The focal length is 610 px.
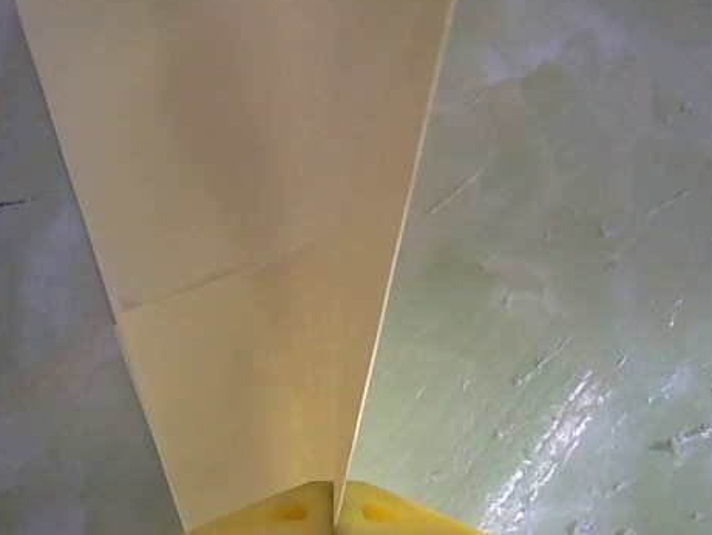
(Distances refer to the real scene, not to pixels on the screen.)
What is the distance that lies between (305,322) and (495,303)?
39mm

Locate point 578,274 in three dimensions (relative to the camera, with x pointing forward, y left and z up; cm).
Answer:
(12.9, -4.6, -0.2)

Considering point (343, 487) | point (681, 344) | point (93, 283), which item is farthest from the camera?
point (681, 344)

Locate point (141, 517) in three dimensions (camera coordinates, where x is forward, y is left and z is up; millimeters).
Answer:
(102, 37, -43)

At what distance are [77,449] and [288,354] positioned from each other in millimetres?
40

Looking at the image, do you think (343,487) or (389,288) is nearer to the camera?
(343,487)

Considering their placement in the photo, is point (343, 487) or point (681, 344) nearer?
point (343, 487)

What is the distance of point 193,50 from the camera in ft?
0.394

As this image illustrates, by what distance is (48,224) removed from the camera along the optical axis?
10.9cm

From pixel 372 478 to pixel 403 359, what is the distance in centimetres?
2.3

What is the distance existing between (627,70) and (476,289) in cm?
6.5

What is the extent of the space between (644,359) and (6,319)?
4.90 inches

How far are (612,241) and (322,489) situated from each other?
8.4 centimetres

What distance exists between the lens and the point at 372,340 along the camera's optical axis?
116mm

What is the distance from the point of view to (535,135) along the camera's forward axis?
133 mm

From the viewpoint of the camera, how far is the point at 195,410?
0.107 metres

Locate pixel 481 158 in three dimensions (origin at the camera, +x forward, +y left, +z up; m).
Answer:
(0.130, -0.026, 0.023)

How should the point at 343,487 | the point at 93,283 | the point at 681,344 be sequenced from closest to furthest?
the point at 343,487
the point at 93,283
the point at 681,344

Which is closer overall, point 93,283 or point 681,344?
point 93,283

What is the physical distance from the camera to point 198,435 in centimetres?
10.6

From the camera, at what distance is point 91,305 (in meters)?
0.108

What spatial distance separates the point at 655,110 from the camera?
0.463 feet

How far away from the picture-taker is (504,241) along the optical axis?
12.7 cm
